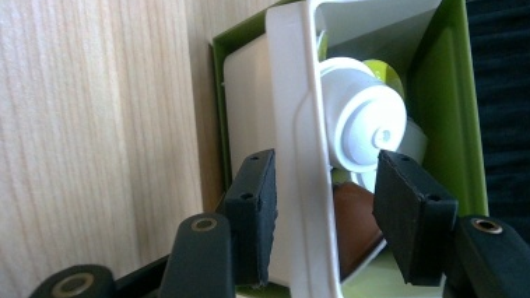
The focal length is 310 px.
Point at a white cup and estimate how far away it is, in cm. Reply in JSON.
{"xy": [362, 104], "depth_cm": 9.9}
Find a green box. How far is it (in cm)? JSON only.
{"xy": [441, 105], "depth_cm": 16.1}
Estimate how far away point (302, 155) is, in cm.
9.8
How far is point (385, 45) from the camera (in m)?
0.173
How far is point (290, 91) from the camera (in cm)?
10.0
